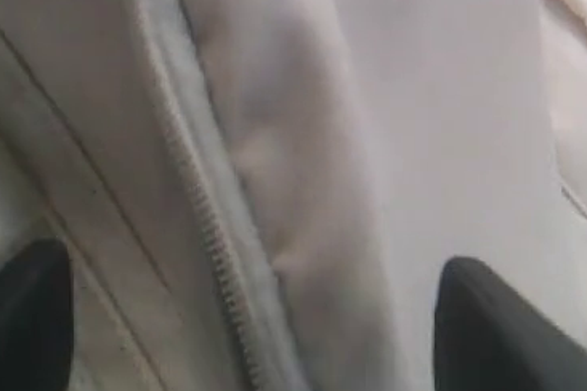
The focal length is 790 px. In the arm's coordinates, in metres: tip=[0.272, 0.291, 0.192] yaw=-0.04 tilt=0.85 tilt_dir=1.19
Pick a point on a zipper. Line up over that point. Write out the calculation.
Zipper: at (198, 180)
Going straight down, the gripper lands at: (255, 310)
Error right in the picture ≈ -0.011 m
Error up in the picture ≈ 0.019 m
Picture right, in the arm's axes = (cos(yaw), sin(yaw)) = (cos(-0.04), sin(-0.04)) = (0.999, -0.040)
Picture up, in the arm's axes = (-sin(yaw), cos(yaw)) = (0.040, 0.999)
Move = error right × picture right + error up × picture up = -0.011 × (0.999, -0.040) + 0.019 × (0.040, 0.999) = (-0.010, 0.019) m
Goal = tip + move = (0.272, 0.291) + (-0.010, 0.019) = (0.262, 0.310) m
Distance to move = √((-0.010)² + 0.019²) = 0.021 m
Lined up before the move (within 0.02 m)? 0.021 ≥ 0.02, so no
